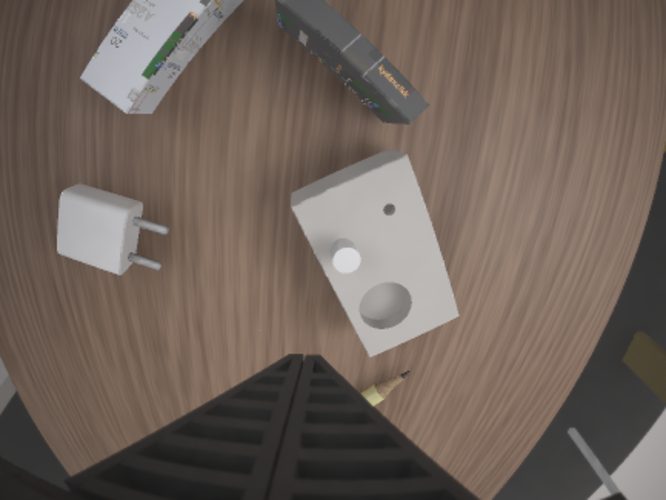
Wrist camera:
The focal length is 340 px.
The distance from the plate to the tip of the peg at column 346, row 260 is 1.0 centimeters.
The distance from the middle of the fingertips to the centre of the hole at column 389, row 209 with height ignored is 5.2 centimeters.
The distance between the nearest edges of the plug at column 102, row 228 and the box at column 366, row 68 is 10.0 centimeters.
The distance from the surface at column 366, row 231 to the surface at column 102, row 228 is 11.9 centimeters.
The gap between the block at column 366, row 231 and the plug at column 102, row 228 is 5.9 centimeters.
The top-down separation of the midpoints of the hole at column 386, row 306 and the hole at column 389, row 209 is 4.6 centimeters.
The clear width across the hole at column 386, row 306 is 2.5 centimeters.
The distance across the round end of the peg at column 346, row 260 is 1.1 centimeters.
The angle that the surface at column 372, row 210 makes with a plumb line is 90 degrees.
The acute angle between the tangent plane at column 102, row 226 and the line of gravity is 90 degrees.
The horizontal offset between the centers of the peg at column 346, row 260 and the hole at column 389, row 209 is 2.5 centimeters.
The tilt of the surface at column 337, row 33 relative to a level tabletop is 0 degrees.
